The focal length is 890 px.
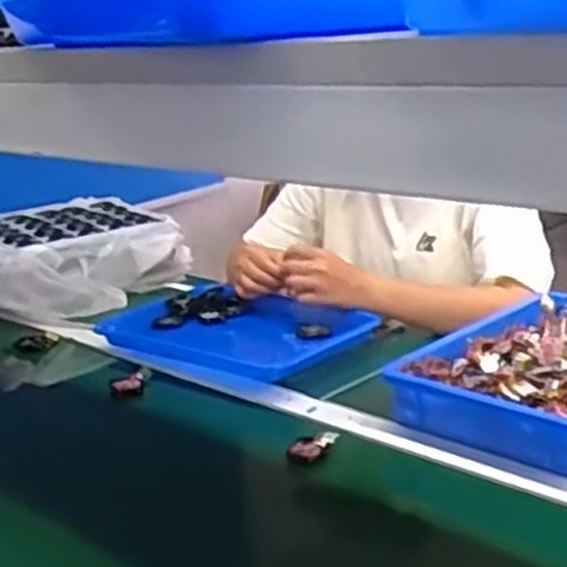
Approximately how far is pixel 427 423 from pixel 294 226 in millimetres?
601

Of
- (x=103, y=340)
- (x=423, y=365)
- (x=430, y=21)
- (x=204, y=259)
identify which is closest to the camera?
(x=430, y=21)

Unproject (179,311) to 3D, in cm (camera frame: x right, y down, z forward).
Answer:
(-14.2, 3.8, 120.8)

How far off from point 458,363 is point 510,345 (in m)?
0.06

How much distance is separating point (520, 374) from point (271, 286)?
0.45m

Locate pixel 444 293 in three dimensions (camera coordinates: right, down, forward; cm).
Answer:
(21.1, 1.3, 116.3)

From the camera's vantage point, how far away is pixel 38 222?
4.647ft

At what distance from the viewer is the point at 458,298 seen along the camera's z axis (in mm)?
1172

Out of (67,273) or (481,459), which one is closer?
(481,459)

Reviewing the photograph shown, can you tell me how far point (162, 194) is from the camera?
2482 mm

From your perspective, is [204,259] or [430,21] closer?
[430,21]

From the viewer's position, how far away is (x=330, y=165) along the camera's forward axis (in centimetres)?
36.9

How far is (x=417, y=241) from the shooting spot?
1.27m

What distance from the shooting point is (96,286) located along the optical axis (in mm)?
1335

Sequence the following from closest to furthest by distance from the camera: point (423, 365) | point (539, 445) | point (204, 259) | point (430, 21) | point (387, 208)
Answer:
point (430, 21), point (539, 445), point (423, 365), point (387, 208), point (204, 259)

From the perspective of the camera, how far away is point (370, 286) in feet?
3.75

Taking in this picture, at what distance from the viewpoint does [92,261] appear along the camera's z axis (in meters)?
1.34

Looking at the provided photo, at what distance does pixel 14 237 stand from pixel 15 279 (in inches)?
3.53

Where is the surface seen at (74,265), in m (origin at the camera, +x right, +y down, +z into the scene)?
(-0.313, -0.027, 1.323)

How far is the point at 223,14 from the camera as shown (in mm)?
335

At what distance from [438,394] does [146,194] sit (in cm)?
164.0

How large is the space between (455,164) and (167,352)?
2.925ft

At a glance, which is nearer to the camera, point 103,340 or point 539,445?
point 539,445
